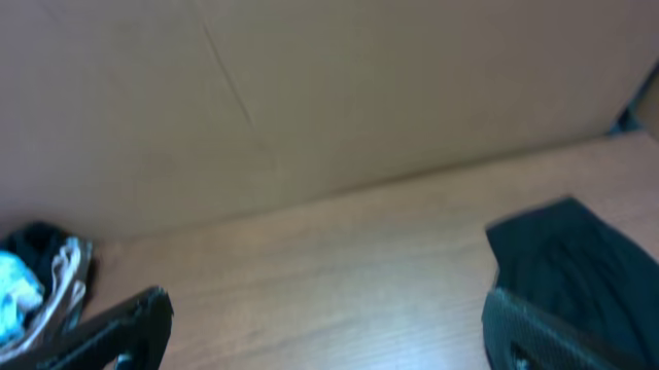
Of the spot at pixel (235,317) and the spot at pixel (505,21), the spot at pixel (505,21) is higher.
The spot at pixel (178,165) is 0.193 m above the work surface.
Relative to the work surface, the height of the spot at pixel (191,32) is 0.401 m.
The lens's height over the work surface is 0.549 m.
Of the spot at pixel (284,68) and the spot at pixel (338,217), the spot at pixel (284,68) is higher.
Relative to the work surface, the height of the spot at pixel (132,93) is 0.346 m.
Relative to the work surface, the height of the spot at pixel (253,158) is 0.166 m.
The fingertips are 0.457 m off the work surface.
